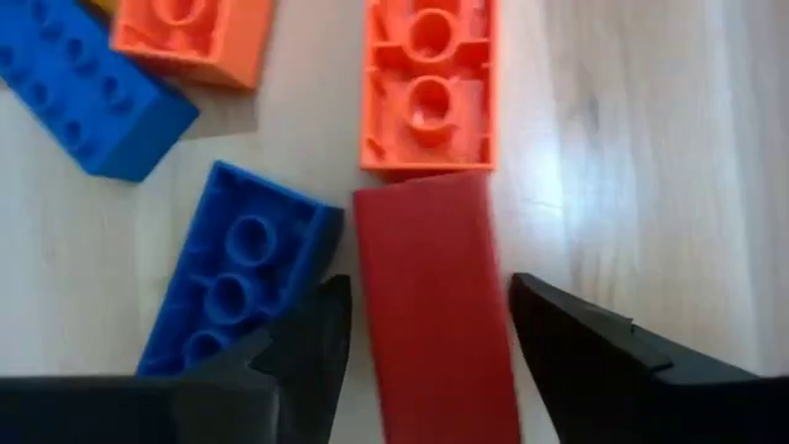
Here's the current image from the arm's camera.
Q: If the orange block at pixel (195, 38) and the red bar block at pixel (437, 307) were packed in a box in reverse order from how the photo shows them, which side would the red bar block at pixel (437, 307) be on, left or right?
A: Left.
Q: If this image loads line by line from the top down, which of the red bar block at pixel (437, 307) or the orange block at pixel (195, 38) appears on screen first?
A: The orange block.
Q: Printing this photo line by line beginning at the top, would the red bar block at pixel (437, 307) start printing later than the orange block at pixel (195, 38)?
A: Yes.
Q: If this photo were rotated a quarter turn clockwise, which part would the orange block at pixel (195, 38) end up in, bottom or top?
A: Top.
